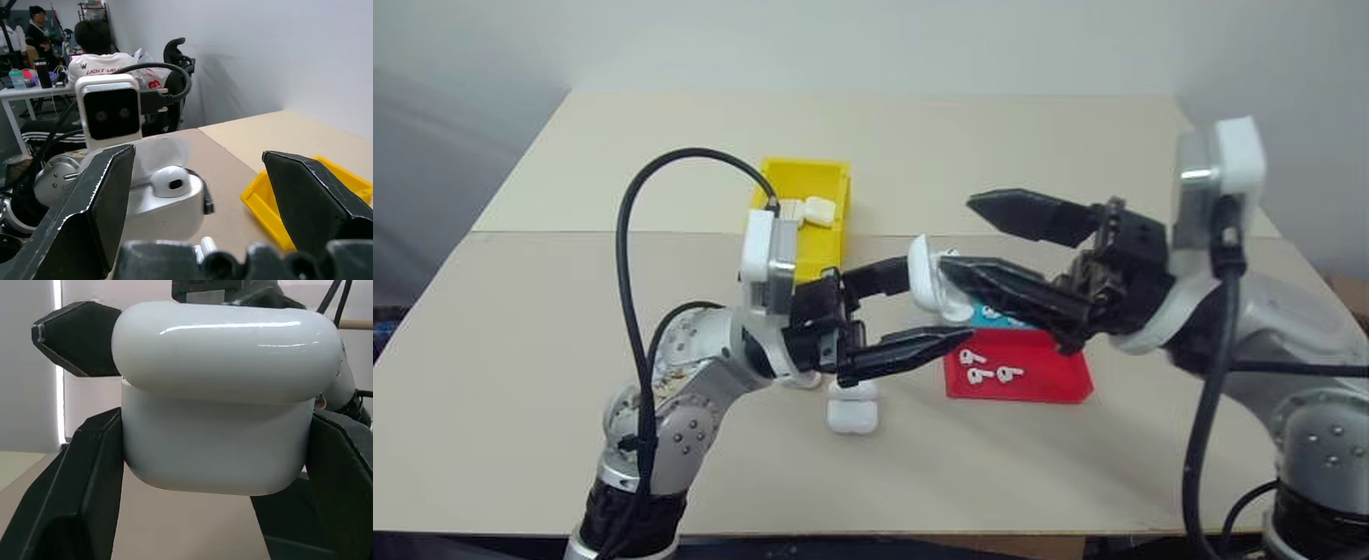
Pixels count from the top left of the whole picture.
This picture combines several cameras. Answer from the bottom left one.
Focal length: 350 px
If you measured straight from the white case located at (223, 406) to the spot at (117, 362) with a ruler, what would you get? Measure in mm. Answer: 28
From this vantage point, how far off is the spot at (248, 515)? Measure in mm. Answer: 503
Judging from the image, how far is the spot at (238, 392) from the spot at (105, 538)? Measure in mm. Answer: 43
